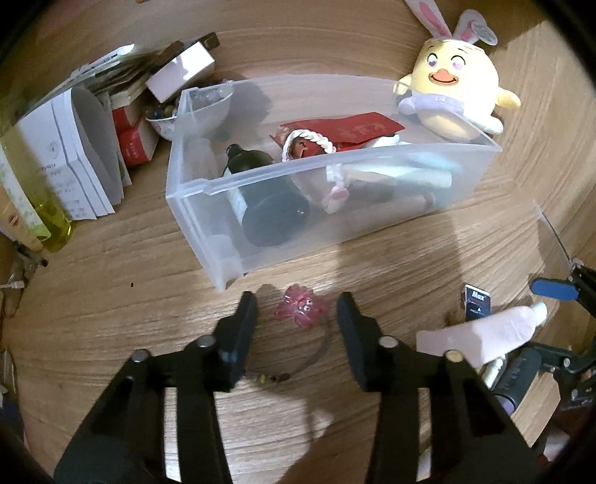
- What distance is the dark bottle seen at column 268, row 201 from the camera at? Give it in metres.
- 0.094 metres
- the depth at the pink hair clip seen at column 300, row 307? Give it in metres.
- 0.126 metres
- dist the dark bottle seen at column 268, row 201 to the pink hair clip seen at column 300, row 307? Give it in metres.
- 0.064 metres
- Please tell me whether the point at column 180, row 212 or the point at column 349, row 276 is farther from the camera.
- the point at column 349, row 276
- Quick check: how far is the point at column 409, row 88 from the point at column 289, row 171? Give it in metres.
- 0.261 metres
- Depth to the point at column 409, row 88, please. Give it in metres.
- 0.218 metres
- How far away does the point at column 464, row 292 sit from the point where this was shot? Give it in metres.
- 0.127 metres
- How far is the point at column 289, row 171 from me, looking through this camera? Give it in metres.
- 0.083 metres
